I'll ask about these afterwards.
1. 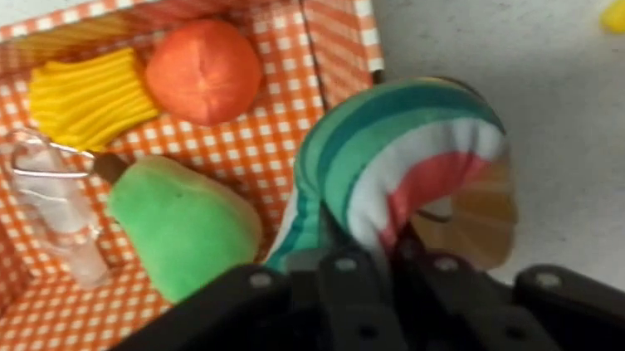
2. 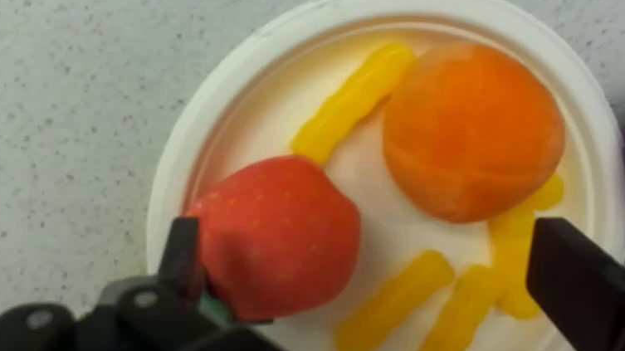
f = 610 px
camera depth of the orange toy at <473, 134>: 0.184m
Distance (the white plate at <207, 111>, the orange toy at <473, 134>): 0.083m
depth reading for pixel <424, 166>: 0.191m
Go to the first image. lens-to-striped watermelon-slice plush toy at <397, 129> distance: 0.141m
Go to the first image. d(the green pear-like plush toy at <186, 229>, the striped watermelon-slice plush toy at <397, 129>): 0.172m
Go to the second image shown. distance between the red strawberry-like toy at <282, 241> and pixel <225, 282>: 0.021m
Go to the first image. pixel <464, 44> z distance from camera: 0.314m
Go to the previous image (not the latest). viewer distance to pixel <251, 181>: 0.339m
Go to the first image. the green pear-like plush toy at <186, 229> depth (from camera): 0.289m
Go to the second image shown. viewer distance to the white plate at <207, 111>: 0.198m
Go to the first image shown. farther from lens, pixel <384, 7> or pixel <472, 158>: Pixel <384, 7>
